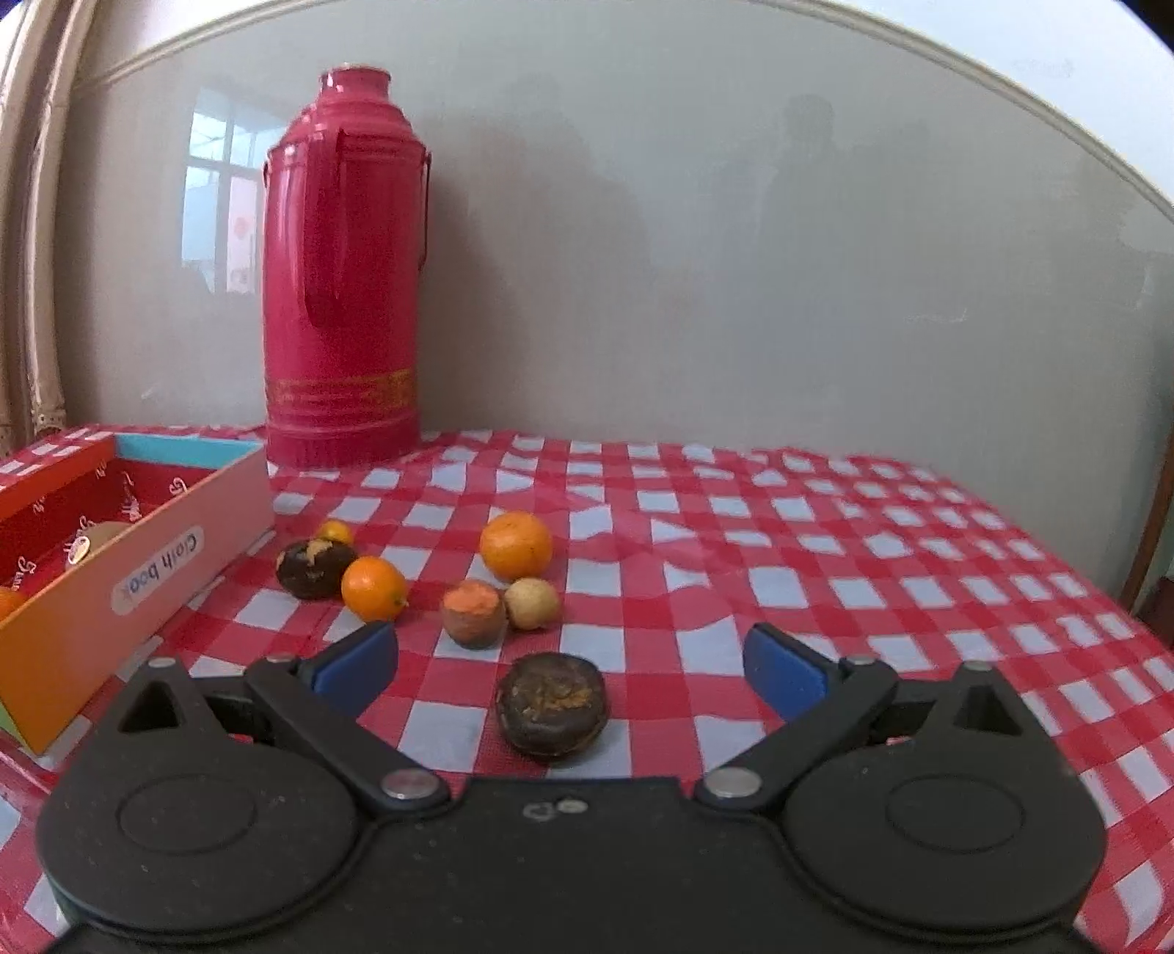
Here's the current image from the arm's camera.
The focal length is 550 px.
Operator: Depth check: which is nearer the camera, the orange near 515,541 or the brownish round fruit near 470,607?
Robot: The closer one is the brownish round fruit.
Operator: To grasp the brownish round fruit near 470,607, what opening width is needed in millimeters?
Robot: roughly 28 mm
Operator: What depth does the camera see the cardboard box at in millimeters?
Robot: 240 mm, roughly.
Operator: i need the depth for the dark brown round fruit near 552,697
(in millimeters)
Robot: Close to 183 mm.
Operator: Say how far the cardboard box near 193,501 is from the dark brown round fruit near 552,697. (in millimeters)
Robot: Just about 214 mm.
